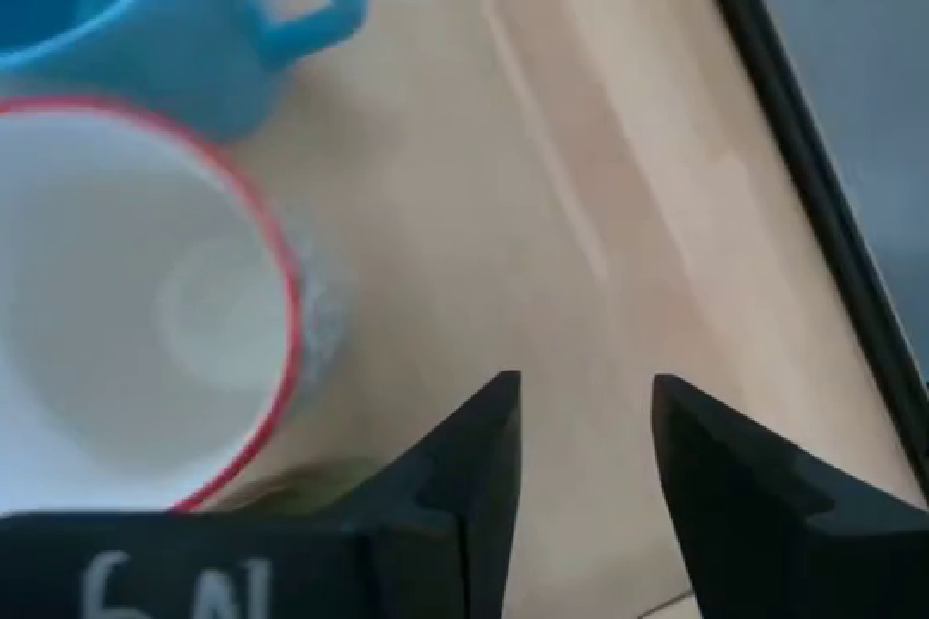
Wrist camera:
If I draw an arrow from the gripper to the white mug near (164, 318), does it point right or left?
left
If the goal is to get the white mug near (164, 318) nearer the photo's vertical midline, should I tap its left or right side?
left
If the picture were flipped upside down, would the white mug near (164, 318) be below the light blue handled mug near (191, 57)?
no
